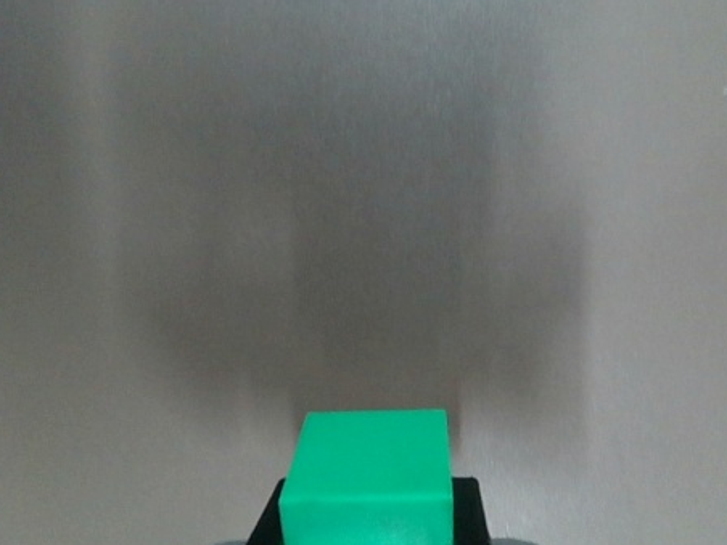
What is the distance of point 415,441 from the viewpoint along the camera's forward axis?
0.15 meters

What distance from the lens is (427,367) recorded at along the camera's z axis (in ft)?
0.62

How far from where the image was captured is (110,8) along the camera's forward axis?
0.646ft

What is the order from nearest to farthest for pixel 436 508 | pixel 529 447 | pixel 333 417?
pixel 436 508 → pixel 333 417 → pixel 529 447

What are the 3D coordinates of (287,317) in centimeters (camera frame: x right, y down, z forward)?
(-2.3, 1.4, 19.2)

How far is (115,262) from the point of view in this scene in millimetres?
196

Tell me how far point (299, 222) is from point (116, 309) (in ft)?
0.20

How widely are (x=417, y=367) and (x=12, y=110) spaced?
14.6cm

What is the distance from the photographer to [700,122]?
0.594ft

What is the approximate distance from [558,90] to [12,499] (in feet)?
0.69

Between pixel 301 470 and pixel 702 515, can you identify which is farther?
pixel 702 515

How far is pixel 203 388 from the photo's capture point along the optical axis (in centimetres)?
19.4

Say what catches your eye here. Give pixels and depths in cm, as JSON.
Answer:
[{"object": "green cube", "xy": [372, 521], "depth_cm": 12.5}]

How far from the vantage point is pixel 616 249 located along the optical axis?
0.601 ft

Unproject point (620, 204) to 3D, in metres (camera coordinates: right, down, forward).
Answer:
(0.078, -0.021, 0.183)

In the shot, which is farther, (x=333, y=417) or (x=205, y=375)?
(x=205, y=375)

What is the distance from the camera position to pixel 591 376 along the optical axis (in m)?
0.18

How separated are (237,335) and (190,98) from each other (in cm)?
7.3
